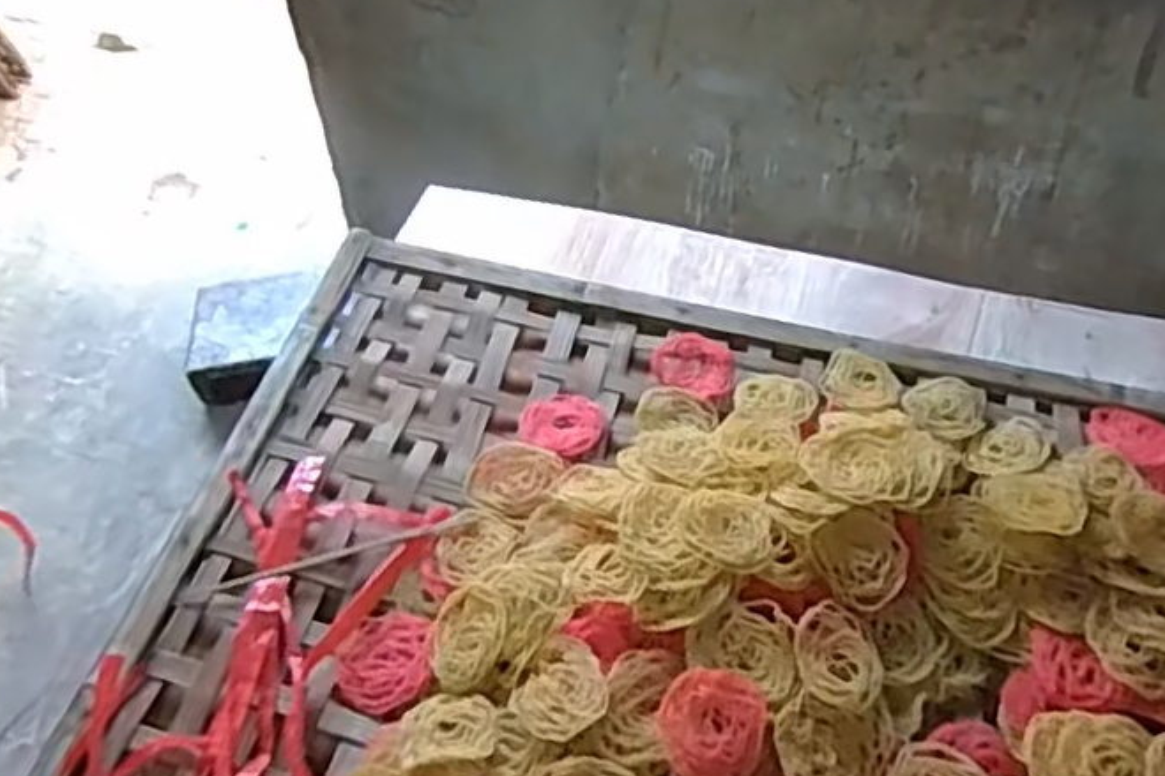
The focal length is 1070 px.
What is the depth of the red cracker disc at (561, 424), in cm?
85.3
